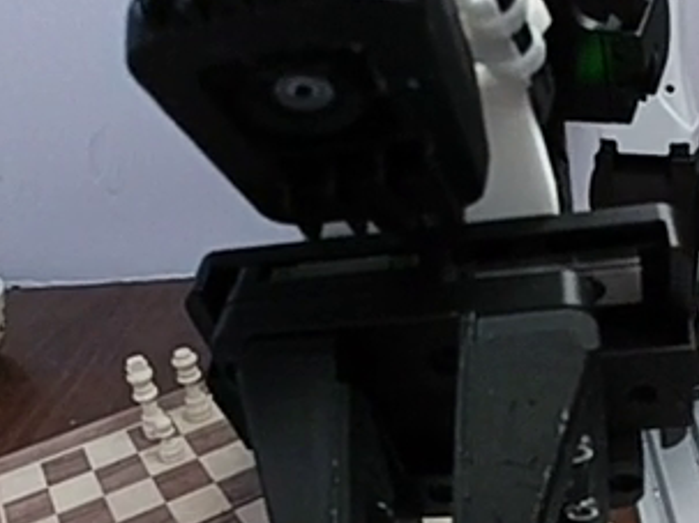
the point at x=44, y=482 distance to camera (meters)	0.441
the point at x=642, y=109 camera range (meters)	0.436
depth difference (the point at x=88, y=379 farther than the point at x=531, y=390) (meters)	0.492
